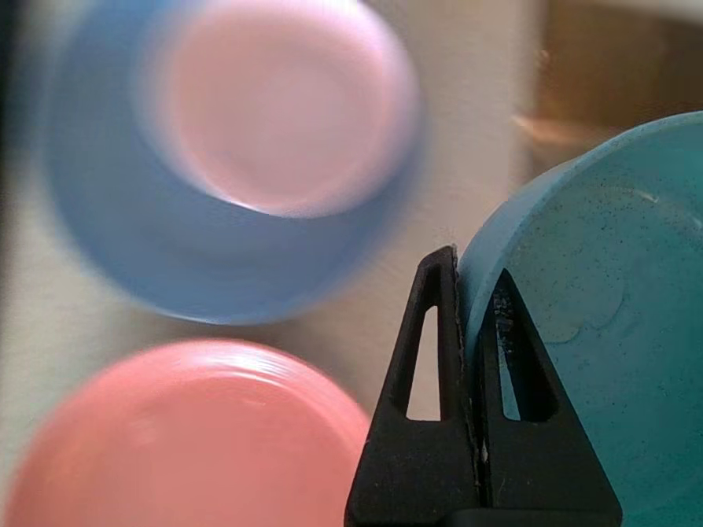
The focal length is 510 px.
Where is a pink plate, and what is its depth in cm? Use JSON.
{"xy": [195, 449], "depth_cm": 28.1}
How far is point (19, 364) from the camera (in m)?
0.28
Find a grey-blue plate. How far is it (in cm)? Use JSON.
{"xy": [133, 244], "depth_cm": 27.5}
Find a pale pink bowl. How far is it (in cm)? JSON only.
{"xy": [281, 111], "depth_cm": 29.0}
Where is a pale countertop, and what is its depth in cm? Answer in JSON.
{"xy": [470, 141], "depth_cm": 30.4}
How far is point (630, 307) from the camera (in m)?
0.18
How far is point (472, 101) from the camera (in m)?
0.30
